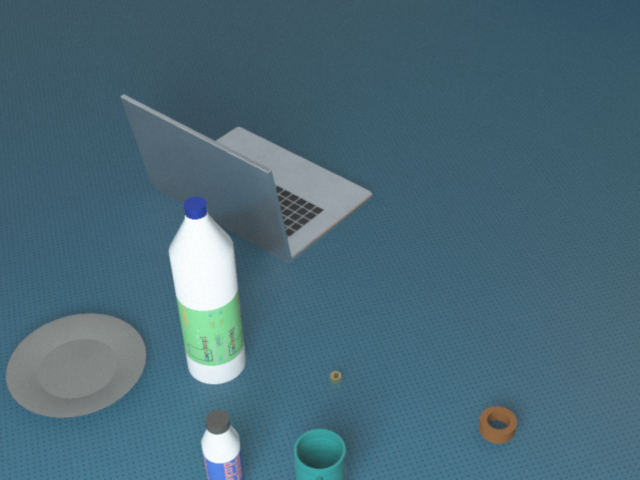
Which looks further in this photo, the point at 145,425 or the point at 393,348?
the point at 393,348

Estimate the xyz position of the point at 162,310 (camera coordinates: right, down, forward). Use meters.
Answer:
(-0.254, 0.113, 1.621)

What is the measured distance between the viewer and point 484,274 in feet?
5.465

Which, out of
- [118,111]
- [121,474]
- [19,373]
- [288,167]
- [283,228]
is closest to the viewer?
[121,474]

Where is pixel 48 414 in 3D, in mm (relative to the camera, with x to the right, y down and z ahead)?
(-390, 251, 1447)

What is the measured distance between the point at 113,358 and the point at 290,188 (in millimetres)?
479

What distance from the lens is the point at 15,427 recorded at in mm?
1450

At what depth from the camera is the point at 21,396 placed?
1475 millimetres

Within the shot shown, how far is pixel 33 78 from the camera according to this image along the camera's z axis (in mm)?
2161

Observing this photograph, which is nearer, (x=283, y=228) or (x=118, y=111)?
(x=283, y=228)

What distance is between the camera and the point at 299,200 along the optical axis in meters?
1.804

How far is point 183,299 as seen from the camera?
1401 millimetres

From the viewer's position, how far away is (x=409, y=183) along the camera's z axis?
1854 millimetres

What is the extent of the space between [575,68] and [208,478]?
1.259m

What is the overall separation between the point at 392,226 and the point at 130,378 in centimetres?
53.9

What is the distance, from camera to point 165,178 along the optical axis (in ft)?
5.911

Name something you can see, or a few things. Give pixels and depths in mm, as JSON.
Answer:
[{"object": "laptop", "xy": [245, 182], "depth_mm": 1605}]

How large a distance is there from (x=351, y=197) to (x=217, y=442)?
657 mm
